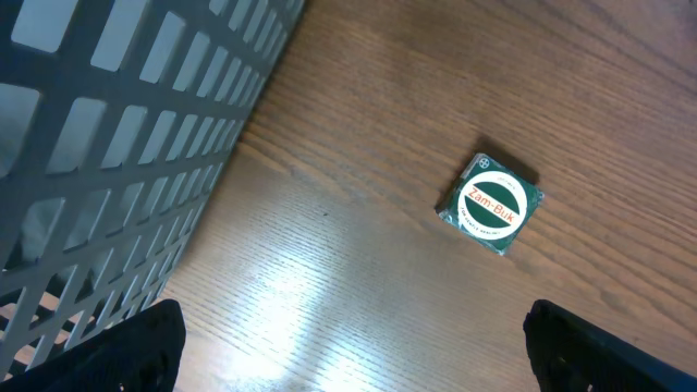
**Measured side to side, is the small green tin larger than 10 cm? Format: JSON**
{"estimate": false}

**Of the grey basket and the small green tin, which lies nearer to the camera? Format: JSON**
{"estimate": "grey basket"}

